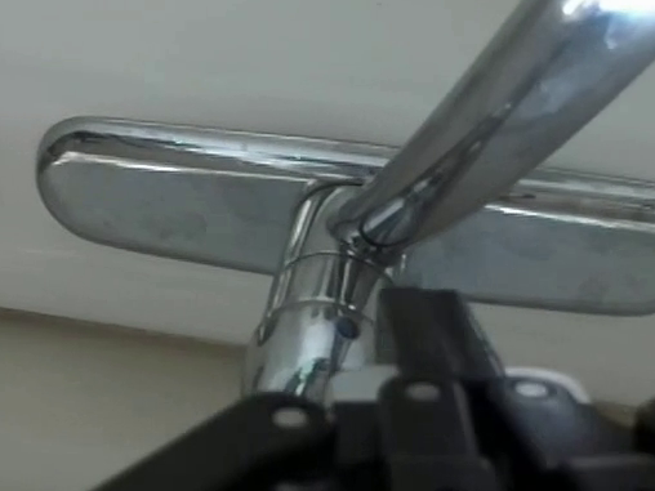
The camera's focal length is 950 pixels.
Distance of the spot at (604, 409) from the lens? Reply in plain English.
The scene depth at the spot at (604, 409) is 16.8 in.
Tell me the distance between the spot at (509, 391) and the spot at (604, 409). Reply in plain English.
The Euclidean distance from the spot at (509, 391) to the spot at (604, 409) measures 12.4 in.
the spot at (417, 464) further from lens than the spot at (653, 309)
Nope
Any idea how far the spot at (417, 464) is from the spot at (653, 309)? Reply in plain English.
The segment joining the spot at (417, 464) and the spot at (653, 309) has a length of 11.3 in.
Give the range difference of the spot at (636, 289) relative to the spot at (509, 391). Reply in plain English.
Along the optical axis, the spot at (636, 289) lies beyond the spot at (509, 391) by 9.1 in.
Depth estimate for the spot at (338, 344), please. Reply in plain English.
The spot at (338, 344) appears at a camera distance of 9.7 in.
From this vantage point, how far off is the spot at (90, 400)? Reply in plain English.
The depth of the spot at (90, 400) is 16.6 in.
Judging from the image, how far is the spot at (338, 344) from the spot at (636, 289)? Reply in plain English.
As the crow flies, the spot at (338, 344) to the spot at (636, 289) is 6.3 in.
